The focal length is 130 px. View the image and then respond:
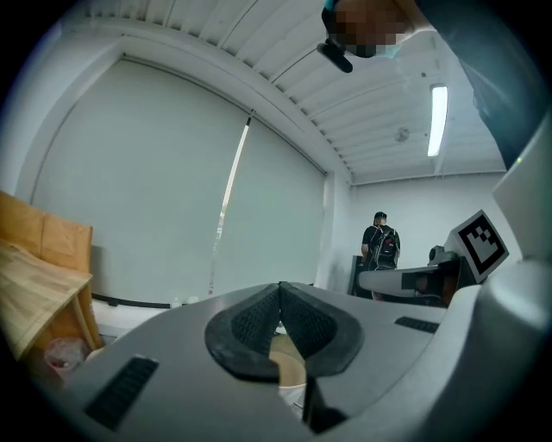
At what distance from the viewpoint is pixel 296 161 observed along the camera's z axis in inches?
70.04

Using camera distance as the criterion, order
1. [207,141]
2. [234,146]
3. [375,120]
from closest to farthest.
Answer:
[207,141]
[234,146]
[375,120]

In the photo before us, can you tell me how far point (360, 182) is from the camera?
2634 millimetres

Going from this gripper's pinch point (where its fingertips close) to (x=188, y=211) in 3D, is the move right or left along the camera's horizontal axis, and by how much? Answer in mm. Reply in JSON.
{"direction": "left", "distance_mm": 686}

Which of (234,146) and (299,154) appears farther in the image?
(299,154)

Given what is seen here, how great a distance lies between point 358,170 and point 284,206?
7.163 ft

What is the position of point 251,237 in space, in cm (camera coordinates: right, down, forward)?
(-24.5, 18.1, 128.2)

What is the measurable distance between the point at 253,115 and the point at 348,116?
1.30 meters

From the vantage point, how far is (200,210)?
965mm

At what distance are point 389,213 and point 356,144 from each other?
158.5 centimetres

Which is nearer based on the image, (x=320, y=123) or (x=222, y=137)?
(x=222, y=137)

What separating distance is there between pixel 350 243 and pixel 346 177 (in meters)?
1.47

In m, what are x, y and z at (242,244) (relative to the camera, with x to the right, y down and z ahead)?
(-0.317, 0.239, 1.214)

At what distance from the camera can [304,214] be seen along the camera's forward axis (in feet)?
6.10

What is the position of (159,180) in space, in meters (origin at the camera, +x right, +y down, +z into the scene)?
(-0.850, -0.286, 0.749)

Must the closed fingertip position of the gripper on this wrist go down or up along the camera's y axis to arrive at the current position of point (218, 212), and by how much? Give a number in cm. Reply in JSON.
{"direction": "up", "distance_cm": 11.4}

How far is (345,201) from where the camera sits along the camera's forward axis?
2.55m

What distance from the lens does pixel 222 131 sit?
3.486ft

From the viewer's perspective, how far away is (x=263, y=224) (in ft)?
4.54

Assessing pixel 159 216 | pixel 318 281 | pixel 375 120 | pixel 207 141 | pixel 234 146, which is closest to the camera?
pixel 159 216

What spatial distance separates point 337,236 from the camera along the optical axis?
2221 mm

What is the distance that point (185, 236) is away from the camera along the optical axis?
879mm

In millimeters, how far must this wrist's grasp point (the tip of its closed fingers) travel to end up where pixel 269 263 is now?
1393

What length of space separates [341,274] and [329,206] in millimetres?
1424

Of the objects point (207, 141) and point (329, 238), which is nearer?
point (207, 141)

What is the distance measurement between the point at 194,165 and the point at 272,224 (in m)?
0.98

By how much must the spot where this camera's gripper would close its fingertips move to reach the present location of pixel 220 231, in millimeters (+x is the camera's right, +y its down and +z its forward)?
(-489, 51, 966)
